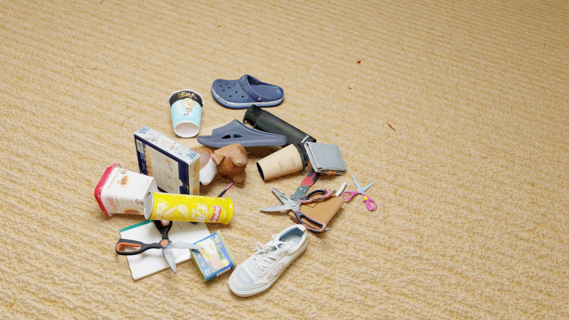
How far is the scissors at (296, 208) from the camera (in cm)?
111.7
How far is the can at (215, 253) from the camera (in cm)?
100.3
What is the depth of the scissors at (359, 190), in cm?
121.4
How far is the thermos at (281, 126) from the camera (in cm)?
130.1
